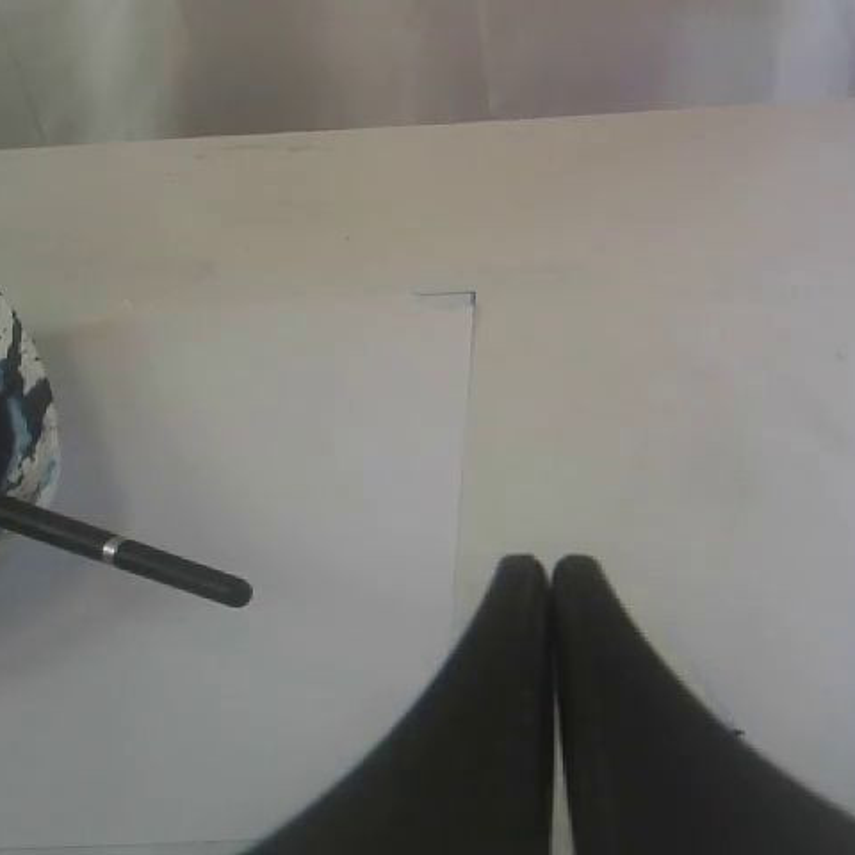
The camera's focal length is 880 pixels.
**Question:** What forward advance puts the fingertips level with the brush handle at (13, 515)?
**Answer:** 17.3 cm forward.

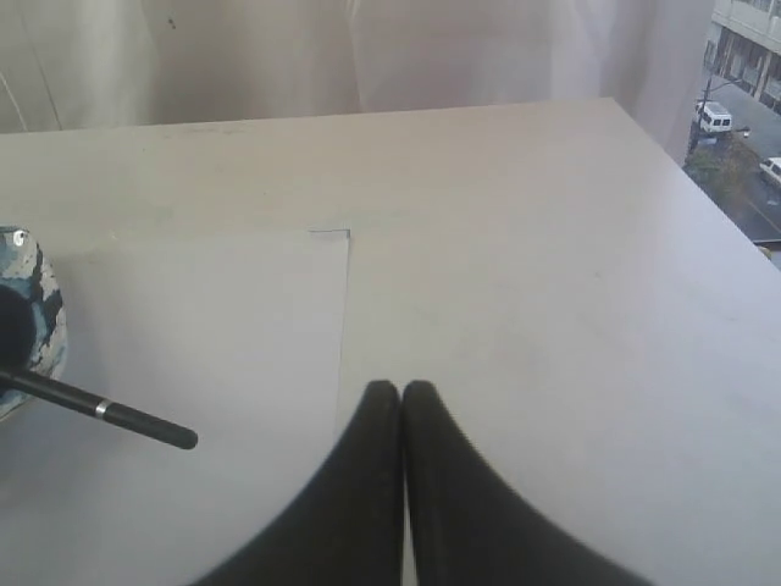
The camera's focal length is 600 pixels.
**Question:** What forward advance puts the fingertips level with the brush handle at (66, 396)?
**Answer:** 15.4 cm forward.

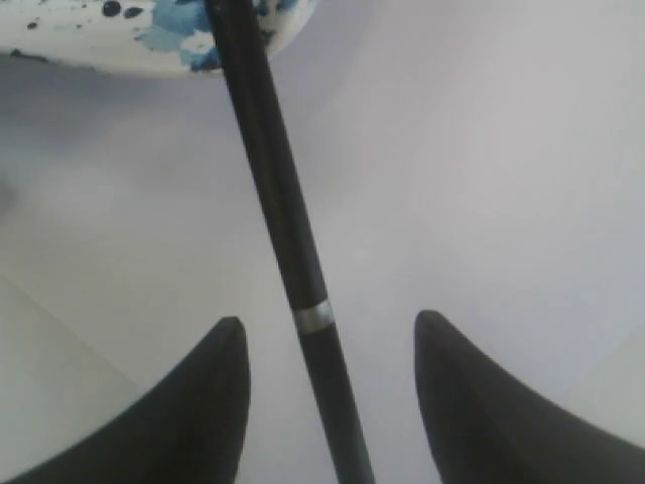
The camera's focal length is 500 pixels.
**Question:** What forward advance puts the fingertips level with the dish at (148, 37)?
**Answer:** 3.6 cm forward.

